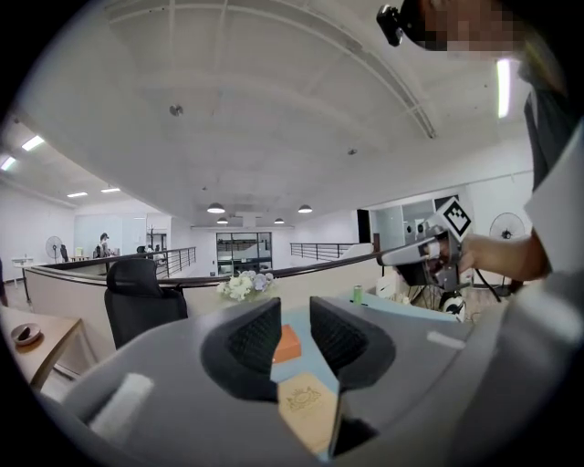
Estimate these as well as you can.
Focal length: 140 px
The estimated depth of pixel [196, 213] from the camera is 5.42 meters.
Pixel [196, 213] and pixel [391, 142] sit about 7.59 meters from each other.
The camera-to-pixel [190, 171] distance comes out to 3.21 meters.
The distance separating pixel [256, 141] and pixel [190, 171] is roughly 2.21 meters.
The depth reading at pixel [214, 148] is 2.69 meters.
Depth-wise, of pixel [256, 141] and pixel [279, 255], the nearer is pixel [256, 141].
